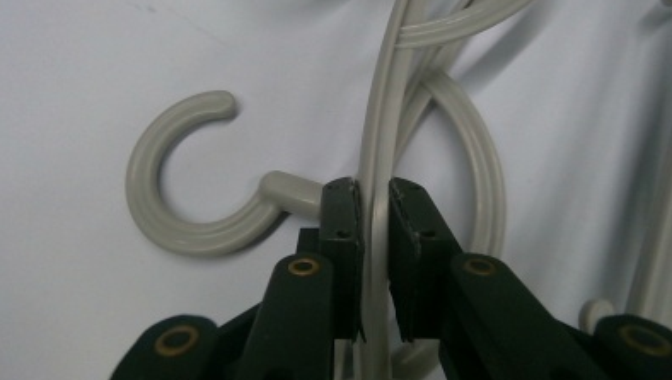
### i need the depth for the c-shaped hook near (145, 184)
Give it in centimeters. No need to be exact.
14 cm

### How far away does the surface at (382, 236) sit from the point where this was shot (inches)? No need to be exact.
4 in

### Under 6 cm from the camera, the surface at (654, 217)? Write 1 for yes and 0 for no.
0

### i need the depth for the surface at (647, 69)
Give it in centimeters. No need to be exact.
14 cm

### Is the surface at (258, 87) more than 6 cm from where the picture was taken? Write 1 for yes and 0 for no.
1

